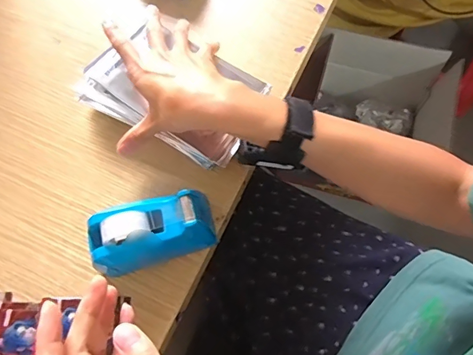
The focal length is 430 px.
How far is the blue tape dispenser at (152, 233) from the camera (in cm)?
40.6
